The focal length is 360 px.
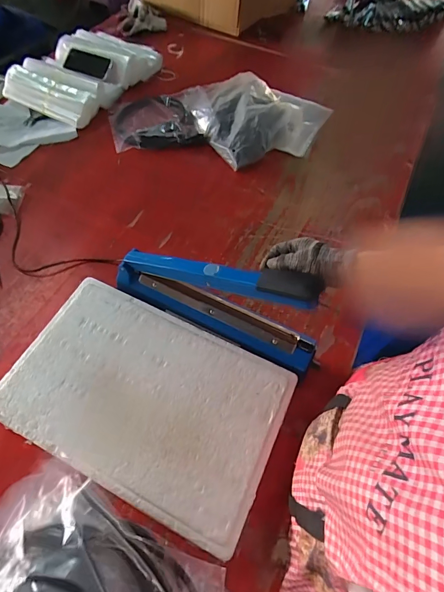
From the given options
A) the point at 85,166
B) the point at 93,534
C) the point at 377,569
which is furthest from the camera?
the point at 85,166

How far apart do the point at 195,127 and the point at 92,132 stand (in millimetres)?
287

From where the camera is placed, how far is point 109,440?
0.521 m

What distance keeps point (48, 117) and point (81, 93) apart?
0.389ft

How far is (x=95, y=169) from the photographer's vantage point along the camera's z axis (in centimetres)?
90.7

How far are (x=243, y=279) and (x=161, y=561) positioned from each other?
15.30 inches

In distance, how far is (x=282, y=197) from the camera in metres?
0.898

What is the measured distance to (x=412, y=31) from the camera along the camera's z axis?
3.931 ft

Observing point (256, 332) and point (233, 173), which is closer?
point (256, 332)

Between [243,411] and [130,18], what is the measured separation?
1458 millimetres

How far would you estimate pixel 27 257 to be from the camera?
755mm

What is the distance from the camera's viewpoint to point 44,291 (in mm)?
710

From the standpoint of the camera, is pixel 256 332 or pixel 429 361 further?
pixel 256 332

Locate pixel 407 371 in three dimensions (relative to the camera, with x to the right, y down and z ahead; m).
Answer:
(0.166, 0.068, 0.339)

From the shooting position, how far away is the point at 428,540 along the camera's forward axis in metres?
0.231

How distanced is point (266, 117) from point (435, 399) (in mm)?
867

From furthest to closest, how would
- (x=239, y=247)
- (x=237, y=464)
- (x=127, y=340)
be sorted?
(x=239, y=247), (x=127, y=340), (x=237, y=464)

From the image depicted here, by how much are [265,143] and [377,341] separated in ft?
1.883

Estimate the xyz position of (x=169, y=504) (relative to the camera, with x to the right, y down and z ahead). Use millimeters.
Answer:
(-73, 284, 489)

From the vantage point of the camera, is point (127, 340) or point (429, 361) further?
point (127, 340)

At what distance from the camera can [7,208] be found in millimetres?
793

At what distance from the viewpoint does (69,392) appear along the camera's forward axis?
1.821 ft

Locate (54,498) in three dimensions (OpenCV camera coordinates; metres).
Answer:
(-0.218, 0.263, 0.452)
